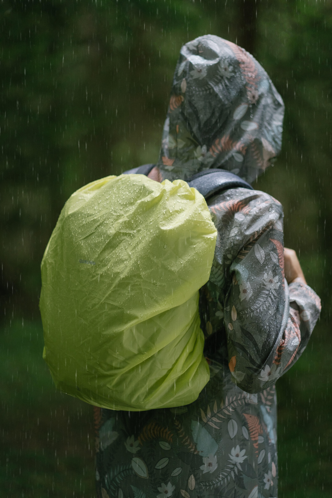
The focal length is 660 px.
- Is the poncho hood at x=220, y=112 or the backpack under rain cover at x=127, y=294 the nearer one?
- The backpack under rain cover
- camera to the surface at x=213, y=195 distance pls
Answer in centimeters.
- 136.2cm
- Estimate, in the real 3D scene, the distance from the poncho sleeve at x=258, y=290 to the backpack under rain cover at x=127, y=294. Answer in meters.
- 0.253m
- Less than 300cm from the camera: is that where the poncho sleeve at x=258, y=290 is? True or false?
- True
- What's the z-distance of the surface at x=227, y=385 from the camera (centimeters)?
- 140.3cm
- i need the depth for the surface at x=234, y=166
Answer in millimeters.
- 1494mm
